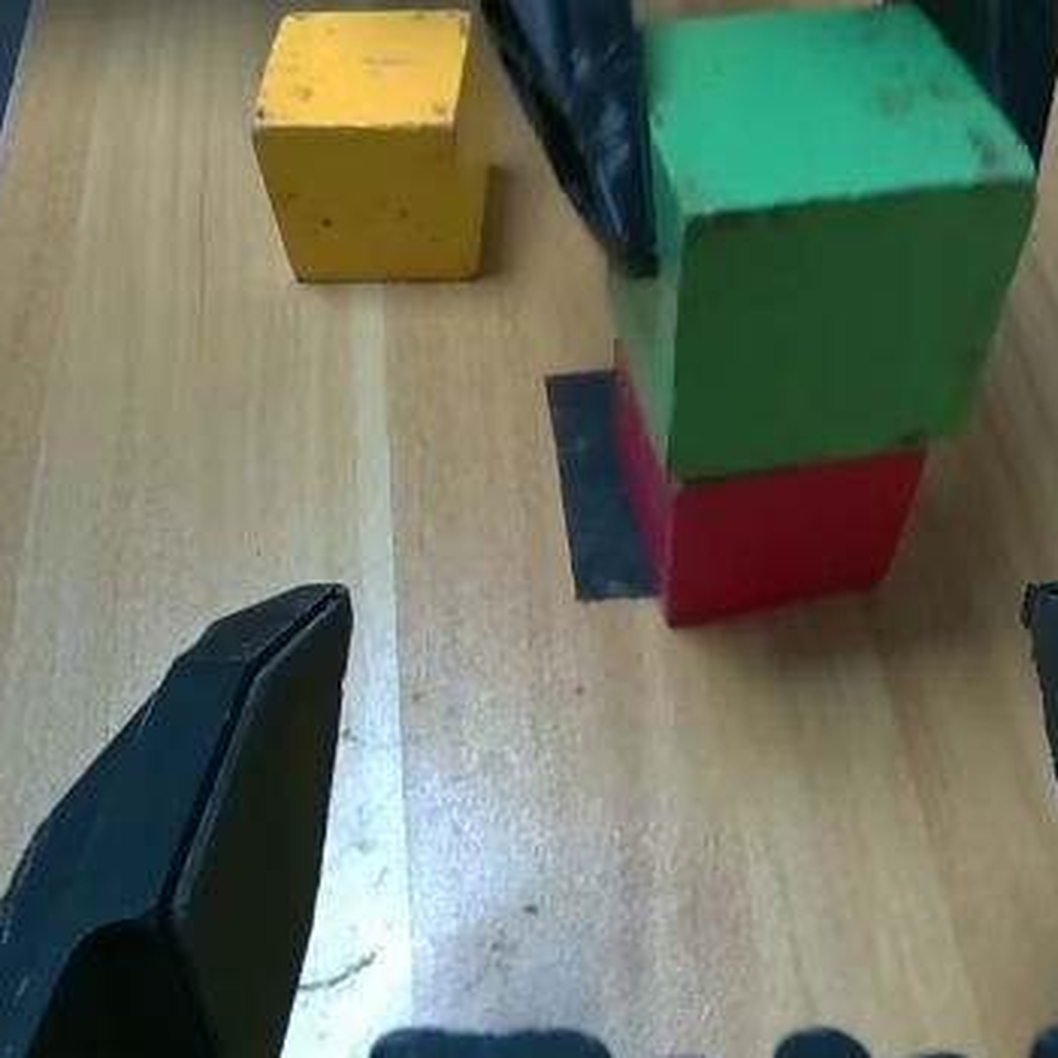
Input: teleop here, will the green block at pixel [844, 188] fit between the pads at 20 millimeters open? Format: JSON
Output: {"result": false}
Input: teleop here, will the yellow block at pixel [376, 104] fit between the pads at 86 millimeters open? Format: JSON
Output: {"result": true}
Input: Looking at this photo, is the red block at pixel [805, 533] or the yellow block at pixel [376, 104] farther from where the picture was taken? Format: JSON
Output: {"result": "yellow block"}
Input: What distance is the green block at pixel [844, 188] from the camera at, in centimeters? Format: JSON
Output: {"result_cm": 12.6}
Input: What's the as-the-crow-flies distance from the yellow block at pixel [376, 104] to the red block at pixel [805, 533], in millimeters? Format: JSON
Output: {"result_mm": 118}
